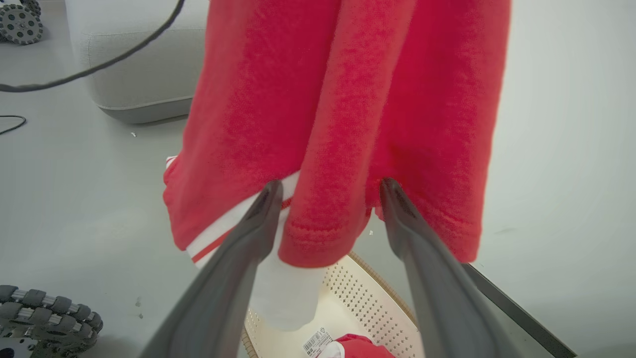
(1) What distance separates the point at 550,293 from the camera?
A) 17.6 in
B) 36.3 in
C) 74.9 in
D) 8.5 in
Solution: A
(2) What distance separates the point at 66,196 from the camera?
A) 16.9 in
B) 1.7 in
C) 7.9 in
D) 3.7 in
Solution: A
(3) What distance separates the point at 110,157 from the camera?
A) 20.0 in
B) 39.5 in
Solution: A
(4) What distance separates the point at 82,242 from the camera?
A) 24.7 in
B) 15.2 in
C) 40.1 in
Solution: B
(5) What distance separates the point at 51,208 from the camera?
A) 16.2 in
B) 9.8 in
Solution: A
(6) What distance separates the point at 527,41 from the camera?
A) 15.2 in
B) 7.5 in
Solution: A
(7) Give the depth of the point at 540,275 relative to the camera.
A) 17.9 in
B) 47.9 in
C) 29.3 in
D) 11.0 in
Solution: A
